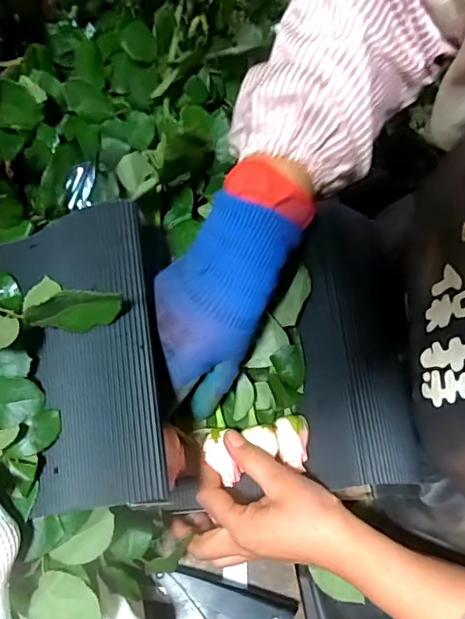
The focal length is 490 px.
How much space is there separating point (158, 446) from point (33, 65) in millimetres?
405

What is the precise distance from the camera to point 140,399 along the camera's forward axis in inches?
12.28

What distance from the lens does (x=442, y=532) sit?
0.38 m

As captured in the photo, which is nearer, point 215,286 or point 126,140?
point 215,286

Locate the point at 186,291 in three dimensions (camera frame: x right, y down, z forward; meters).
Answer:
(-0.034, -0.010, 0.357)

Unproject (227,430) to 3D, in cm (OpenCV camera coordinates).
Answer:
(-0.6, 10.4, 40.4)

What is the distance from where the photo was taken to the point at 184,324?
350mm

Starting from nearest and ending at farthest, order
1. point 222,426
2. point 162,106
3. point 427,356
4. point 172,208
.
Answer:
point 427,356
point 222,426
point 172,208
point 162,106

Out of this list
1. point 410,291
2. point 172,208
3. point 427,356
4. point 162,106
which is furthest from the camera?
point 162,106

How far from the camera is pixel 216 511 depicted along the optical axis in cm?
36.4

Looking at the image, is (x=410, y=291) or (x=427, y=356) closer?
(x=427, y=356)

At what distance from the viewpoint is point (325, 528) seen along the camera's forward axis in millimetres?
343

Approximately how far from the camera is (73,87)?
1.603 ft

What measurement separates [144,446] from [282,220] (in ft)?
0.57

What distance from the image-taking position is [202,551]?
0.38m

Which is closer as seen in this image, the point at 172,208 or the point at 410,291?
the point at 410,291

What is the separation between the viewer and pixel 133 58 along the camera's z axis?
0.55m

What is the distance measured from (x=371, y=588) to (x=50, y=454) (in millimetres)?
243

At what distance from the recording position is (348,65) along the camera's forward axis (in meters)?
0.35

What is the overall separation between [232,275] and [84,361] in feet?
0.39

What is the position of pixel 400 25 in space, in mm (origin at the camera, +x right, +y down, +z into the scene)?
(100, -167, 355)

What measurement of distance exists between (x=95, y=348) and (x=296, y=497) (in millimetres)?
184

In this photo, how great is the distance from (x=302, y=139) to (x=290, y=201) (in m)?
0.04
